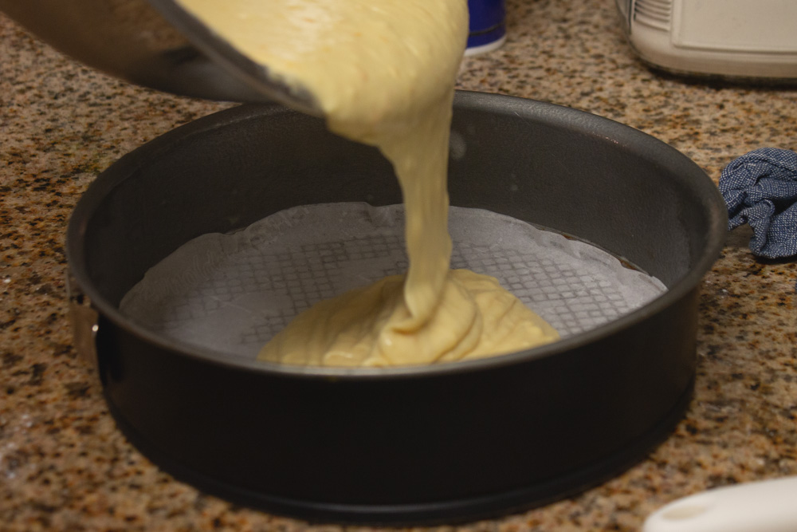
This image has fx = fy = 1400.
How much length does the dark metal pan at (402, 408) have?
Options: 137.1 centimetres | 23.1 centimetres | 75.7 centimetres | 41.8 centimetres
23.1 centimetres
distance from the metal latch on pan at (82, 321) to the dark metal pan at (402, 408)?
Options: 1.3 centimetres | 6.3 centimetres | 2.9 centimetres | 13.7 centimetres
13.7 centimetres
For this image, determine the depth of the metal latch on pan at (82, 321).
Options: 118.1 centimetres | 54.1 centimetres
54.1 centimetres
